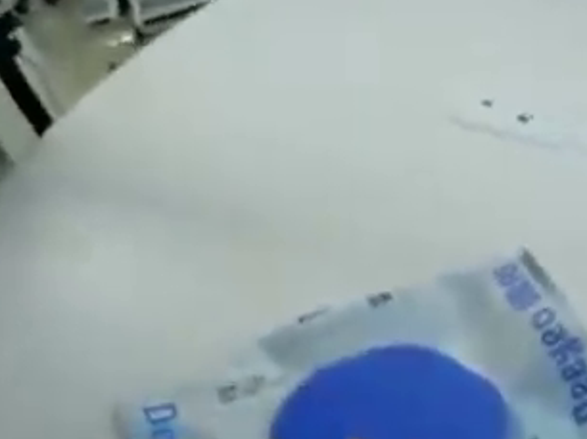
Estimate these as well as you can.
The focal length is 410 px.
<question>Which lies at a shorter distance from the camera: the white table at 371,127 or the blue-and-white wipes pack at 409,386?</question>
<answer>the blue-and-white wipes pack</answer>
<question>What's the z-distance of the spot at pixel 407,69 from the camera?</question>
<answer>358 mm</answer>
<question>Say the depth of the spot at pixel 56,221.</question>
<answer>309 mm</answer>
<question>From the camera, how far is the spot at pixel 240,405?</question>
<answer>168 mm</answer>
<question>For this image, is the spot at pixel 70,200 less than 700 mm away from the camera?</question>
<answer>yes</answer>
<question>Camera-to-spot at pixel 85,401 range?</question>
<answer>193 mm</answer>
